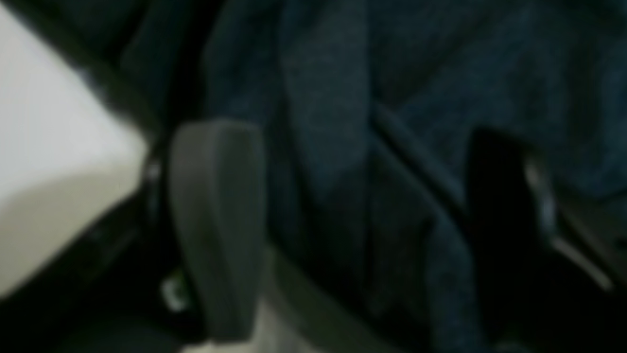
depth of the spot at [349, 237]
Answer in millimeters. A rough figure will do. Number only. -> 121
Checking: how far is the spot at [499, 30] from my camera right now? Answer in millimeters. A rough figure will do. Number only. -> 131
The spot at [151, 28] and the spot at [621, 163]: which is further from the camera? -> spot at [151, 28]
Checking: how far is the spot at [569, 69] from my camera right now? Answer in millimeters. A rough figure will do. Number only. -> 126
Where along the depth axis is the spot at [518, 82], counting from the camera? Answer in millimeters. A rough figure will do. Number only. -> 127
how far is it the spot at [151, 28] to the spot at [361, 43]
Answer in millimeters. A rough figure will do. Number only. -> 54
